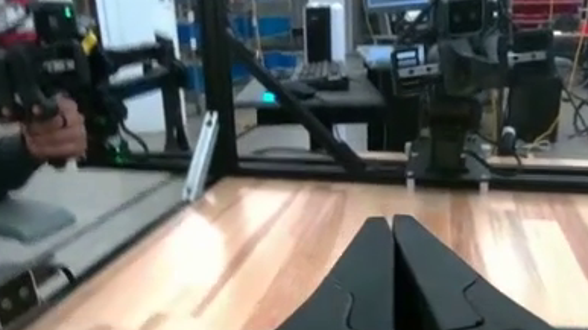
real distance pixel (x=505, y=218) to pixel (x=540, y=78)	0.18 metres
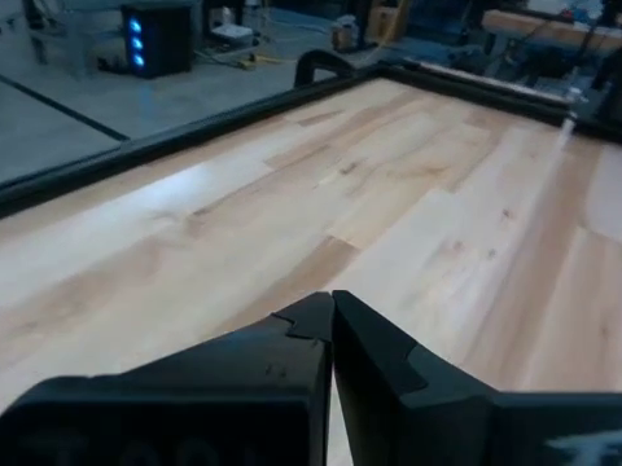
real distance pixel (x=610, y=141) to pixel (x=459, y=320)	0.50 metres
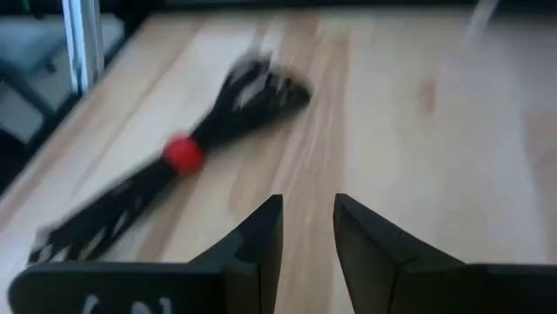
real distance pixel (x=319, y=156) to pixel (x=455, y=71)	0.10 metres
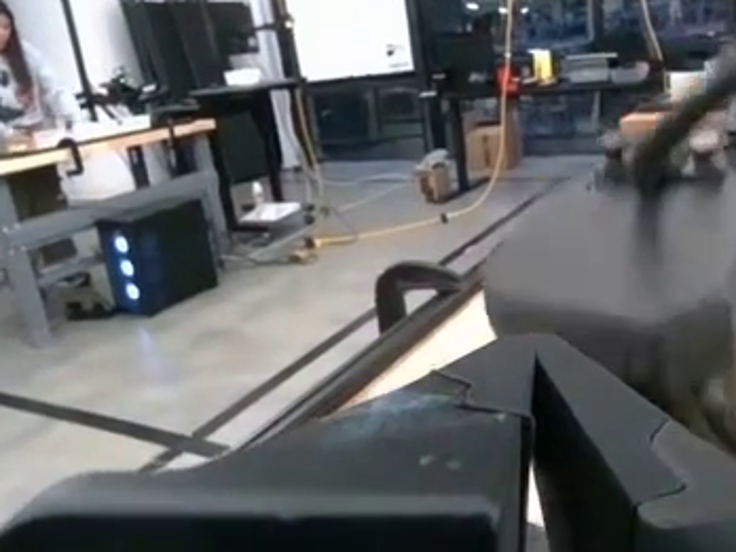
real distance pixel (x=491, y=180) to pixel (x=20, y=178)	3.07 metres
